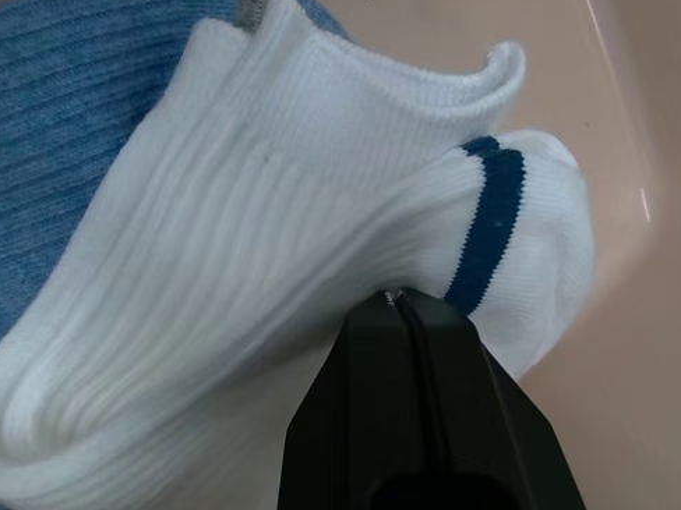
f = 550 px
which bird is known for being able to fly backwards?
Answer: The hummingbird is known for flying backwards.
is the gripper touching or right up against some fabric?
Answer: Yes, its tip is right up against the fabric.
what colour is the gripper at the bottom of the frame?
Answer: The gripper is black.
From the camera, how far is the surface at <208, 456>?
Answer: 3.3 in
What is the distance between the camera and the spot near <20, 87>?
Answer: 3.5 in
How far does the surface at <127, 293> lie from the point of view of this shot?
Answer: 3.4 in
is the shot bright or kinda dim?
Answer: It's a bit dim, with the gripper looking very dark.
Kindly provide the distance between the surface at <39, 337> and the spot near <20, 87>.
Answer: 1.6 in
